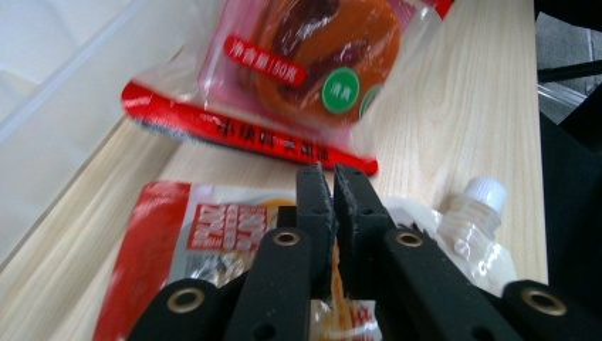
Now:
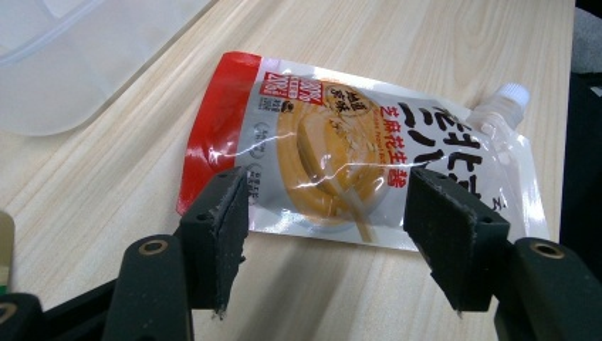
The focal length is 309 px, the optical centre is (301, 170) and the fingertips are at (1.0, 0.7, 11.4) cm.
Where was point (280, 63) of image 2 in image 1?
[214, 188]
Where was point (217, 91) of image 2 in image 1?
[133, 252]
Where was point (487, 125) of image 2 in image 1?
[461, 242]
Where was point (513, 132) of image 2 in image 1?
[490, 244]
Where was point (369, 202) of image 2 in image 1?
out of view
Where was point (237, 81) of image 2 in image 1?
[160, 229]
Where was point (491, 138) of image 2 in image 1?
[467, 260]
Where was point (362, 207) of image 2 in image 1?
out of view
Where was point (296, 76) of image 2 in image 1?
[234, 204]
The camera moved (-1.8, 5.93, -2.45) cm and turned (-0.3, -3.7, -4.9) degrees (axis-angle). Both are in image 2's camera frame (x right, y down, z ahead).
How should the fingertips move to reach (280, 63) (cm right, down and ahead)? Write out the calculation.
Match in image 1: (214, 188)
Lens distortion: small
With the camera's turn undone = (214, 188) rotated by (0.3, 3.7, 4.9) degrees = (234, 180)
Shift in y = 180 - 63 = 117 px
Pixels from centre = 180 - 170 = 10 px
Depth = (focal length * move down - pixels from centre * move ahead) / shift = (309 * 5.93 - 10 * (-2.45)) / 117 = (1832.37 - (-24.5)) / 117 = 1856.87 / 117 = 15.9 cm
Right of the camera = (x - centre x) * depth / focal length = (280 - 301) * 15.9 / 309 = -1.1 cm
Down from the camera = (y - centre y) * depth / focal length = (63 - 170) * 15.9 / 309 = -5.5 cm
From the fingertips = (right, down, depth) - fingertips = (-1.1, -5.5, 15.9) - (1.0, 0.7, 11.4) = (-2.1, -6.2, 4.5) cm
If I closed now, would that point be between the fingertips? no
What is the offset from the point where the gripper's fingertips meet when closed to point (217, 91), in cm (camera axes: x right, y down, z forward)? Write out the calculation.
Match in image 1: (133, 252)
Lens distortion: small
With the camera's turn undone = (133, 252) rotated by (0.3, 3.7, 4.9) degrees = (152, 234)
Shift in y = 234 - 91 = 143 px
Pixels from centre = 234 - 170 = 64 px
Depth = (focal length * move down - pixels from centre * move ahead) / shift = (309 * 5.93 - 64 * (-2.45)) / 143 = (1832.37 - (-156.8)) / 143 = 1989.17 / 143 = 13.9 cm
Right of the camera = (x - centre x) * depth / focal length = (217 - 301) * 13.9 / 309 = -3.8 cm
Down from the camera = (y - centre y) * depth / focal length = (91 - 170) * 13.9 / 309 = -3.6 cm
From the fingertips = (right, down, depth) - fingertips = (-3.8, -3.6, 13.9) - (1.0, 0.7, 11.4) = (-4.8, -4.3, 2.5) cm
If I closed now, would that point be between the fingertips? no
